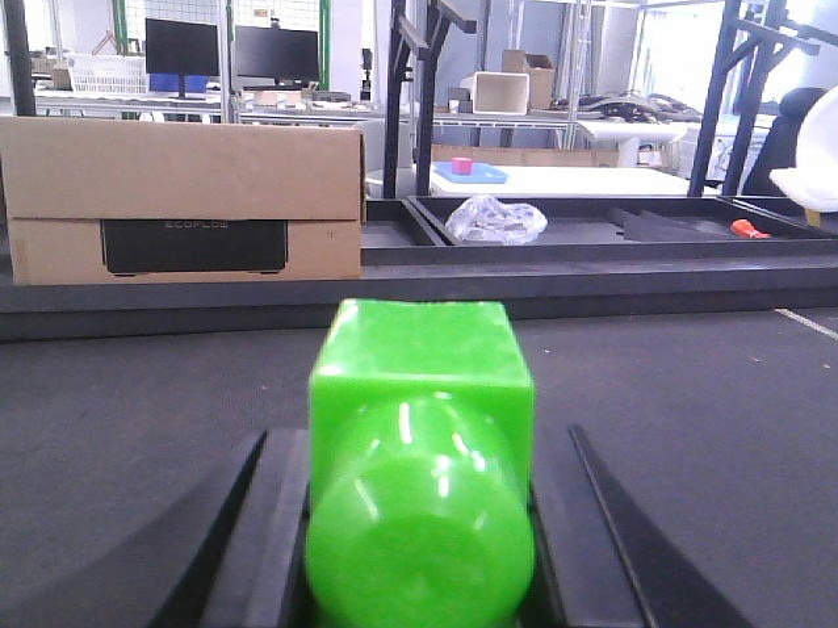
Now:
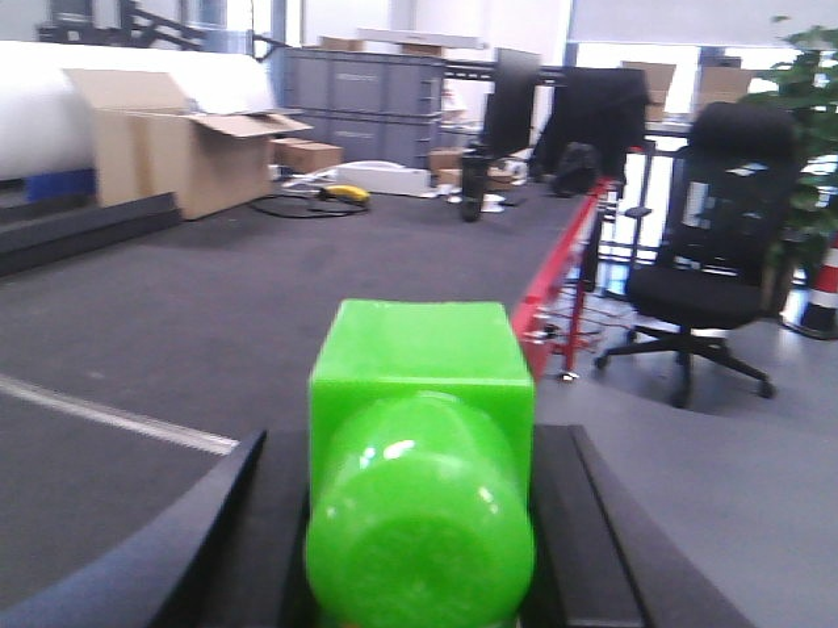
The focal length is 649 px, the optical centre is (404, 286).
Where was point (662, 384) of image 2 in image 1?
out of view
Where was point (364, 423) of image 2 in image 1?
moved
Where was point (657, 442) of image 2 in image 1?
out of view
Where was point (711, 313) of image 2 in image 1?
out of view
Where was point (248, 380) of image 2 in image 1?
[568, 378]
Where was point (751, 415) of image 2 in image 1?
out of view
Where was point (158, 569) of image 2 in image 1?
on the gripper
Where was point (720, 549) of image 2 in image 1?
out of view
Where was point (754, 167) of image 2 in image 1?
out of view
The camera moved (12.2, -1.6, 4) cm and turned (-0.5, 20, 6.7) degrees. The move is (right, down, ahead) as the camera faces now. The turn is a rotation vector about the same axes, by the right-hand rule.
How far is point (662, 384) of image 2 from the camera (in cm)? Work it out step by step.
Same point in image 1: out of view, so can't triangulate
Estimated depth ≈ 255.2 cm
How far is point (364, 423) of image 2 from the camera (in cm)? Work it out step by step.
Same point in image 1: it moved, so can't triangulate
Estimated depth ≈ 9.0 cm
